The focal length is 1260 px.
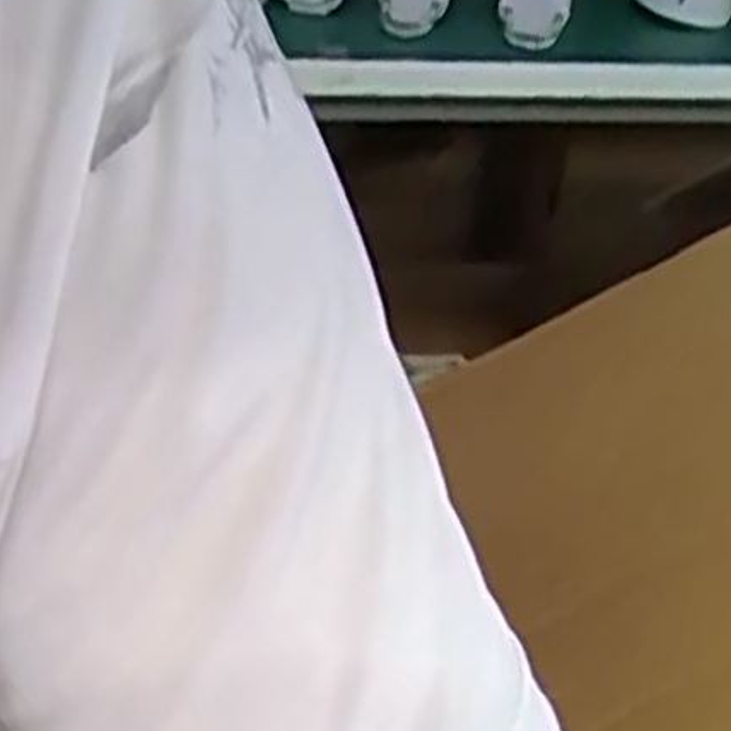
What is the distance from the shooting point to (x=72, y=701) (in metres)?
0.227

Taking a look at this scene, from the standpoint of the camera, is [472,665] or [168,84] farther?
[472,665]

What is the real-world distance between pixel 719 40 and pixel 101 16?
2.126 feet

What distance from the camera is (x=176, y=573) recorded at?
21.5 centimetres

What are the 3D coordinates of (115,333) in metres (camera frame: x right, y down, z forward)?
(-0.040, -0.005, 0.204)

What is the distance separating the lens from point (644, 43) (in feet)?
2.642

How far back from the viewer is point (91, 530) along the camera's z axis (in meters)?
0.214

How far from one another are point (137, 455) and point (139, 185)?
44 millimetres

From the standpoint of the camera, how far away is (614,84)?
74.7cm

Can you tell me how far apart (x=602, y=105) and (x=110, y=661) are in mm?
600

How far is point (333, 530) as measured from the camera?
223mm

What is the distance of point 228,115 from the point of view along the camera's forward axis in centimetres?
21.4

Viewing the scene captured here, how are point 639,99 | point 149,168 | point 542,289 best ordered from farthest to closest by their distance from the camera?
point 542,289 > point 639,99 > point 149,168

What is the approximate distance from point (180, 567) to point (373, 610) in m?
0.037

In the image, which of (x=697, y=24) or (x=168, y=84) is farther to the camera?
(x=697, y=24)

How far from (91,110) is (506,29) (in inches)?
24.08

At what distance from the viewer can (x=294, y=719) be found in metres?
0.221

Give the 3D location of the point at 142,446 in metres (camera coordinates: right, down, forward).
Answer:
(-0.037, 0.014, 0.211)

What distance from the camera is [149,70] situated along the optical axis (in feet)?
0.662

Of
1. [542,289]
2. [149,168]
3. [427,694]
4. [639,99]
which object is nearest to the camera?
[149,168]

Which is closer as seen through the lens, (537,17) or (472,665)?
(472,665)

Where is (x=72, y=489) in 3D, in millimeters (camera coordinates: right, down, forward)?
(-49, 21, 212)
